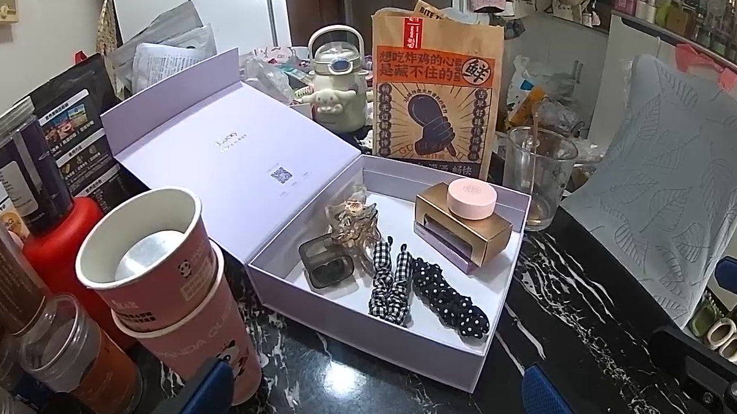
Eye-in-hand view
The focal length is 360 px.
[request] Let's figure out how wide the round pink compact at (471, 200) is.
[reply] About 49 mm.
